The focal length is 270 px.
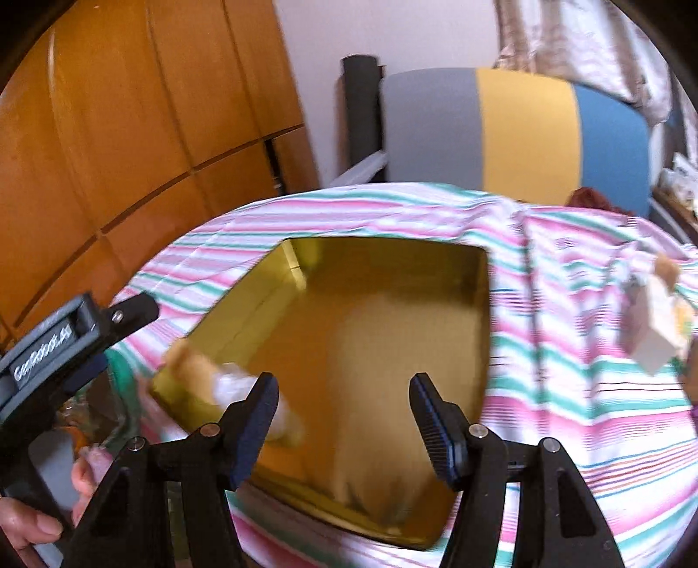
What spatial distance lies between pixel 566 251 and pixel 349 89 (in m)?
1.053

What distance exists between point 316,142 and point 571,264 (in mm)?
1349

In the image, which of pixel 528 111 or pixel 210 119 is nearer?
pixel 528 111

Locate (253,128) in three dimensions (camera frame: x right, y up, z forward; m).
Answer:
(-0.364, 0.725, 0.880)

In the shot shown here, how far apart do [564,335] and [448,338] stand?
12.6 cm

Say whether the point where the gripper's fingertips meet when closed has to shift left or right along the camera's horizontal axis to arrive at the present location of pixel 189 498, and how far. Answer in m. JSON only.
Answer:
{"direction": "left", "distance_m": 0.038}

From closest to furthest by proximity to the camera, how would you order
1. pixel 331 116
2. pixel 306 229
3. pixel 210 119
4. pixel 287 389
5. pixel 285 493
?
pixel 285 493 < pixel 287 389 < pixel 306 229 < pixel 210 119 < pixel 331 116

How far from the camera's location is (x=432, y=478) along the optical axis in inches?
6.04

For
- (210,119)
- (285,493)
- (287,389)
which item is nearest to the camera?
(285,493)

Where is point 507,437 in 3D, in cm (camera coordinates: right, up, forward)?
(12.0, -9.6, 15.1)

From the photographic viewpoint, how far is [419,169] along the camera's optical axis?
86.7cm

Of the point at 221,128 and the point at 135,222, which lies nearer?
the point at 135,222

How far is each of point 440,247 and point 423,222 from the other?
0.153m

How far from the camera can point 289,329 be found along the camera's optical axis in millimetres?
297

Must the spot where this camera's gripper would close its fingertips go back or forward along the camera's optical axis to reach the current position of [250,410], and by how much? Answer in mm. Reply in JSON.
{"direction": "back", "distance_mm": 44}

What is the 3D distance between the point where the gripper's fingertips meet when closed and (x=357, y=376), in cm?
10.9

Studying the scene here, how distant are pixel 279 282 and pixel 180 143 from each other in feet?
2.308

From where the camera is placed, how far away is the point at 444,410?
0.276ft

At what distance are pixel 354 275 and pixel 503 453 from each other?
0.978 feet

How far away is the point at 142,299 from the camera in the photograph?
4.63 inches

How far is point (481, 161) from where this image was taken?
73.6cm

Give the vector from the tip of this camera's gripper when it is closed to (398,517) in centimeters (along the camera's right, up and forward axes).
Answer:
(3.7, -10.7, 0.8)

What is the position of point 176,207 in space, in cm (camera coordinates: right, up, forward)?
(-52.7, 30.9, 69.2)

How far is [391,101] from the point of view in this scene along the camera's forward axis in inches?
30.53

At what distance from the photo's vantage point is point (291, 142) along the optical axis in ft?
3.583

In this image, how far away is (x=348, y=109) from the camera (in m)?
0.931

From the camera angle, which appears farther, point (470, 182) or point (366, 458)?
point (470, 182)
